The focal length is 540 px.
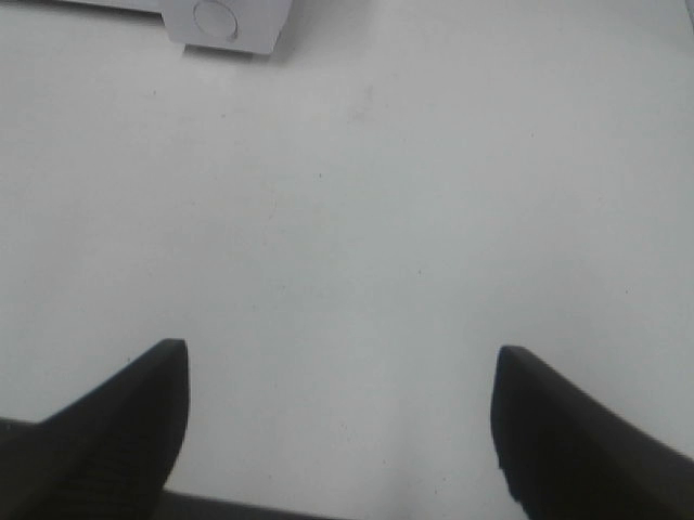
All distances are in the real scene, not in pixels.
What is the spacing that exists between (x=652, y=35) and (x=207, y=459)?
0.534 meters

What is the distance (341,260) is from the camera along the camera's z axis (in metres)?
0.387

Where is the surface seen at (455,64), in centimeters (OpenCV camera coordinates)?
(9.8, -15.9, 49.2)

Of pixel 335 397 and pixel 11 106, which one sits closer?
pixel 335 397

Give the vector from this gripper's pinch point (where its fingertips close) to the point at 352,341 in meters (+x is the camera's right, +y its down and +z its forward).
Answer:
(0.004, 0.036, 0.236)

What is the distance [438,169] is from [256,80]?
178mm

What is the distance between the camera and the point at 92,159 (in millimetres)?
424

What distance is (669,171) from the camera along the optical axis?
0.440 meters

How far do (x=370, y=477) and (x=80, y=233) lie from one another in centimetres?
26.0

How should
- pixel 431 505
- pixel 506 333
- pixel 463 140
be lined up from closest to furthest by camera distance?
pixel 431 505 < pixel 506 333 < pixel 463 140

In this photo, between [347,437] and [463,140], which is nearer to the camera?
[347,437]

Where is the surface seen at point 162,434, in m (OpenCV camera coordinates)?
(-0.034, 0.036, 0.100)

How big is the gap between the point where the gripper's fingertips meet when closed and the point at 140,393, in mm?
46

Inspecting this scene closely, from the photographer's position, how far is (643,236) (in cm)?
40.7

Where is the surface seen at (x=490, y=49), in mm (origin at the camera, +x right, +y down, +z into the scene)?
(132, -177, 504)

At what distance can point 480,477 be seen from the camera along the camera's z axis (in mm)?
317

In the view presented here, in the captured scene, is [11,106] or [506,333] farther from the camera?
[11,106]

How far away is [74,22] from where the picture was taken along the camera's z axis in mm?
499

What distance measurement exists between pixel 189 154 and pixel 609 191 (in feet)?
1.088

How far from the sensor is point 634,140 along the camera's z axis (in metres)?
0.455

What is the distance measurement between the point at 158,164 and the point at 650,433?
0.387m

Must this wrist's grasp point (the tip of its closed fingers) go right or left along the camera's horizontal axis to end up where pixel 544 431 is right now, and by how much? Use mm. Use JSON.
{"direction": "right", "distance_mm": 36}

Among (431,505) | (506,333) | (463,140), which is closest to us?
(431,505)

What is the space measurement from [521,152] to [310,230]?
18.6cm

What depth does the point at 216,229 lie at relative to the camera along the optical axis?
396 millimetres

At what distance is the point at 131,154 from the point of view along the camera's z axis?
1.402 ft

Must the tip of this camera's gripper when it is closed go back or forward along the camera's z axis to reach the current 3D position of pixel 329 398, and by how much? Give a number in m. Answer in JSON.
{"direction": "forward", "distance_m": 0.217}
